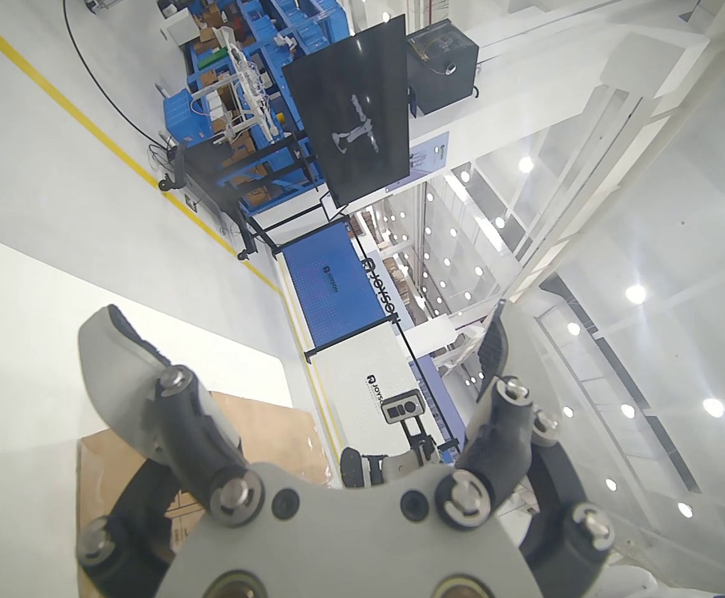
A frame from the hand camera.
The spot at pixel x=296, y=37 appears at a camera distance of eleven feet.
In this image, the depth of the spot at pixel x=657, y=452 is roughly fourteen feet.
Depth comparison of the spot at pixel x=576, y=323 and the spot at pixel x=541, y=18: the farther is the spot at pixel x=576, y=323.
The estimated depth of the spot at pixel x=322, y=33 from the camera is eleven feet.
